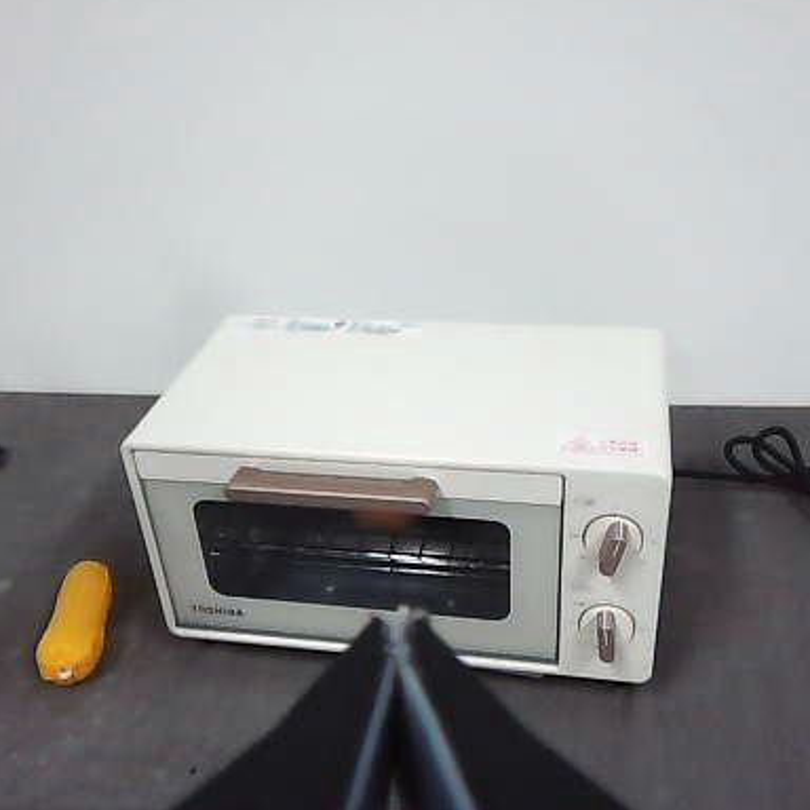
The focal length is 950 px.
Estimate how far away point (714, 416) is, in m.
1.01
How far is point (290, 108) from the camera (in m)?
0.92
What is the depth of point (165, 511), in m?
0.66
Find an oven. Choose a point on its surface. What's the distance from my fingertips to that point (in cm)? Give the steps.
Where the fingertips would meet: at (412, 683), depth ≈ 12.3 cm
Oven: at (410, 481), depth ≈ 59.8 cm
Ahead = object depth - fingertip depth = 59.8 - 12.3 = 47.5 cm
Right of the fingertips ≈ 0.2 cm
Down from the fingertips ≈ -1.2 cm
Total distance = √(ahead² + right² + down²) = √(47.5² + 0.2² + (-1.2)²) = 47.5 cm
